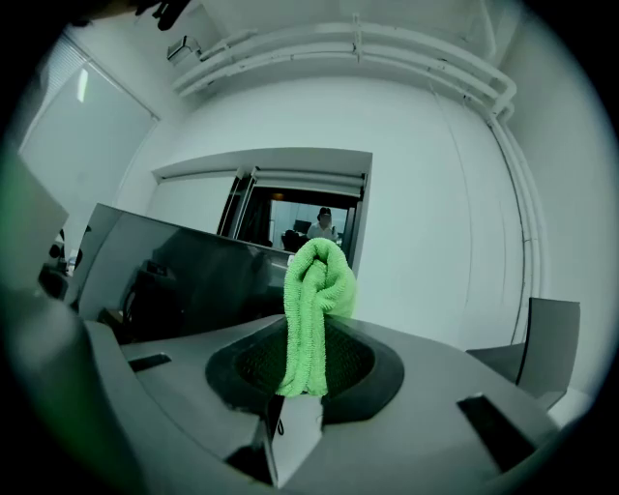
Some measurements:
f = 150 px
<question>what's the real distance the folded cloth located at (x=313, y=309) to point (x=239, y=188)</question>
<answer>Roughly 44.4 in.</answer>
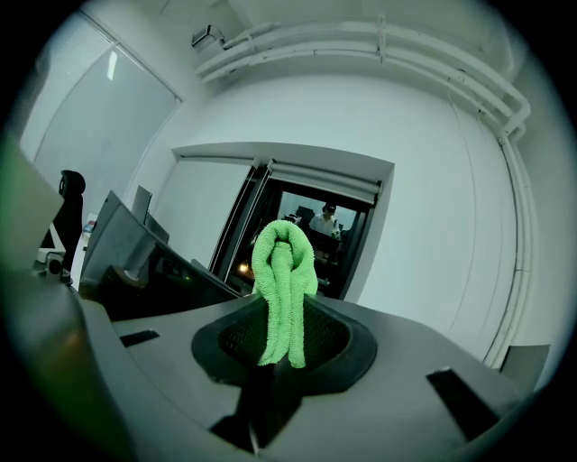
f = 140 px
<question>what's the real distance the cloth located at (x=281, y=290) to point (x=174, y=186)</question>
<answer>Roughly 70.3 in.</answer>
